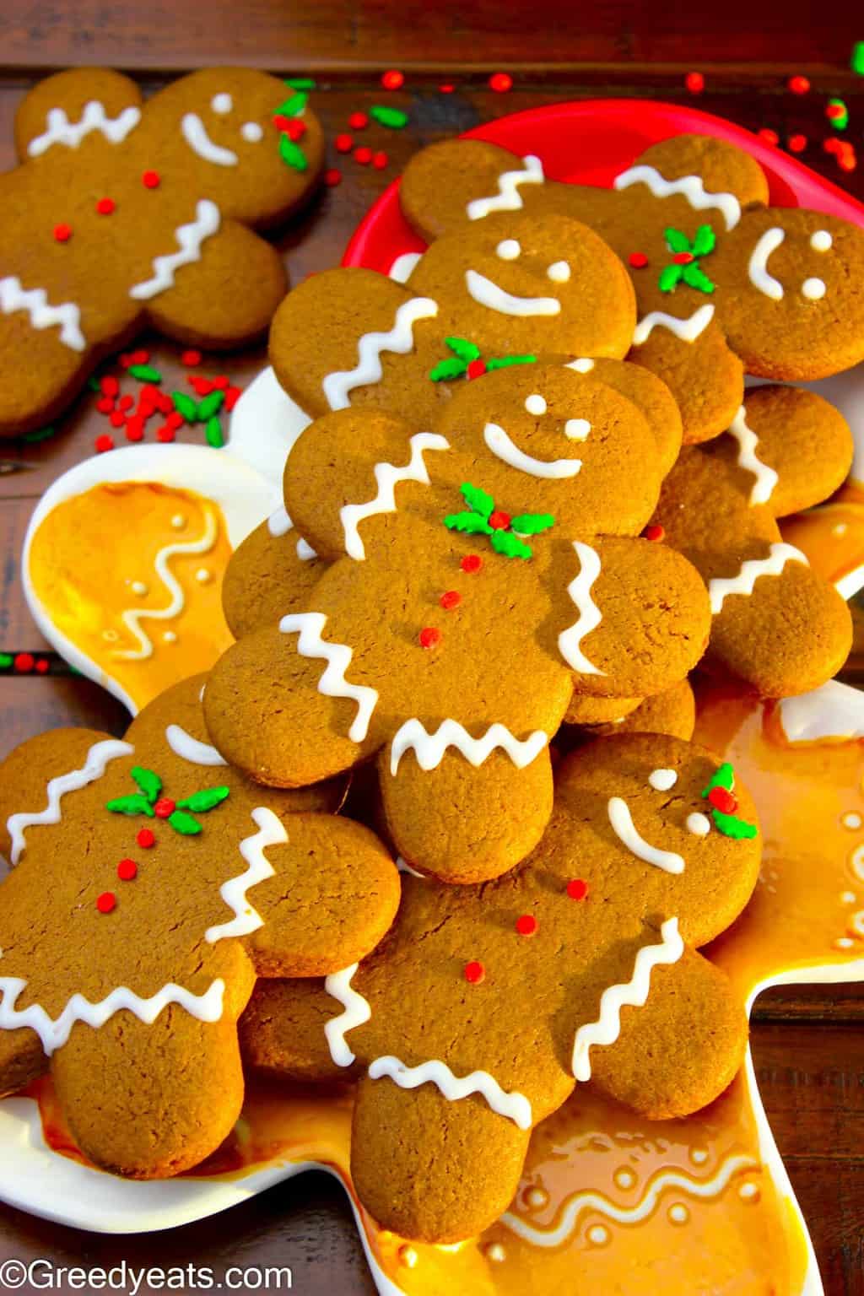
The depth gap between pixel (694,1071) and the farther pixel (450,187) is 6.8 centimetres.
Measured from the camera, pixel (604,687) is 35.2 centimetres away.
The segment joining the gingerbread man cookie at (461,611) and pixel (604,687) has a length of 3.0 centimetres.
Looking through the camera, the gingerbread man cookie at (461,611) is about 35.3 centimetres away.
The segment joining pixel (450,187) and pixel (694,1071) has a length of 19.6 centimetres.
